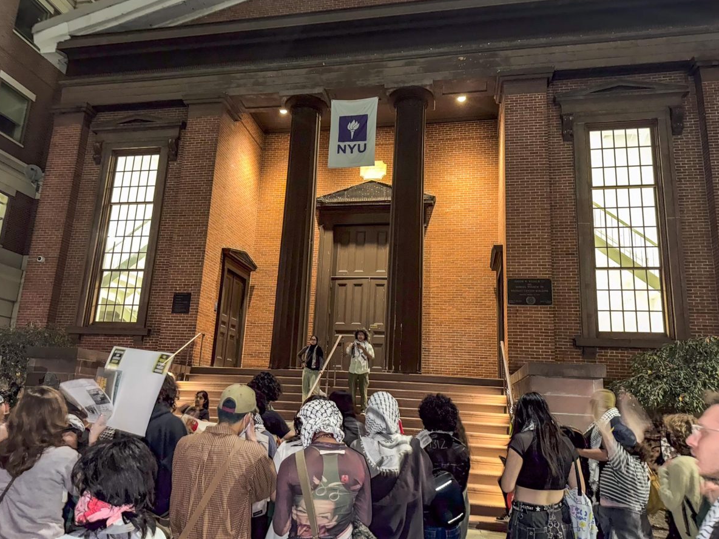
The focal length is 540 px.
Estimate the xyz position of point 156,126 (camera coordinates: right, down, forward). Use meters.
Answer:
(-5.54, -3.90, 14.80)

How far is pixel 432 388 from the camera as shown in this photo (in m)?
10.9

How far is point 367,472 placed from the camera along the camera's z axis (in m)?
2.86

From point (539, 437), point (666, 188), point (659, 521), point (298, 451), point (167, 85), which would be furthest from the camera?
point (167, 85)

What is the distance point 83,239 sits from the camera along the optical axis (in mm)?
14542

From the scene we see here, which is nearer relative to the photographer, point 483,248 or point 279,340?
point 279,340

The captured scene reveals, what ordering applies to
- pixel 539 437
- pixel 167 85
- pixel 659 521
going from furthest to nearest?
pixel 167 85, pixel 659 521, pixel 539 437

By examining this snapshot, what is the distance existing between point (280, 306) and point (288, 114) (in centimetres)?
629

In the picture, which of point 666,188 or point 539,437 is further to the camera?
point 666,188

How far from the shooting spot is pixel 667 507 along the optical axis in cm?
359

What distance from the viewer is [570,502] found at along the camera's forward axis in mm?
3608

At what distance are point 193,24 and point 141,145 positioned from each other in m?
3.62

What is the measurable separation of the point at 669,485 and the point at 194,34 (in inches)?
580

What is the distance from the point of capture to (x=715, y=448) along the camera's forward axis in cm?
200

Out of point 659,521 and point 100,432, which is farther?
point 659,521

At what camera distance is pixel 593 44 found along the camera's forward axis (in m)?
12.5

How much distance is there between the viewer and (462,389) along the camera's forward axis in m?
11.0

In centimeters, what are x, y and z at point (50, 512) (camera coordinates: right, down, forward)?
(-166, 131, 293)

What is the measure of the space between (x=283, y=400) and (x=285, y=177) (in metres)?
8.69

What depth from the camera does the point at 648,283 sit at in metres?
11.7

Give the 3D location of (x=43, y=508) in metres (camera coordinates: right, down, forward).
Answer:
(-1.69, 1.28, 2.91)

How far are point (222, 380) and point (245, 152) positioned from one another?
285 inches

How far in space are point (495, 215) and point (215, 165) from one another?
310 inches
